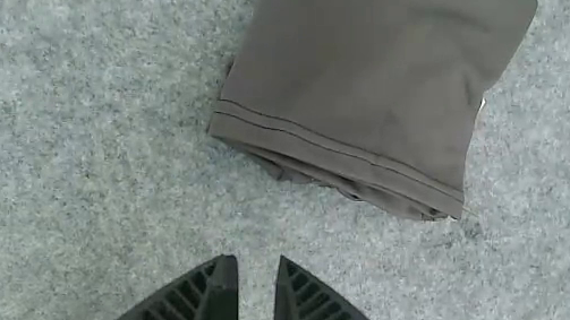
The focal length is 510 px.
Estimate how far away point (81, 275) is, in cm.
26.2
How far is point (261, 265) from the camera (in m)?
0.286
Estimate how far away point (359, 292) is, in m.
0.302
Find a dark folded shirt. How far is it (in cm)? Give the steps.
Location: (376, 53)
Endpoints: (254, 12), (483, 96)
Apparent span = √((483 - 254)² + (96 - 12)²) = 244 px
True span ≈ 14.3 cm
Distance from the camera = focal length · true span / apparent span = 510 · 14.3 / 244 = 29.9 cm
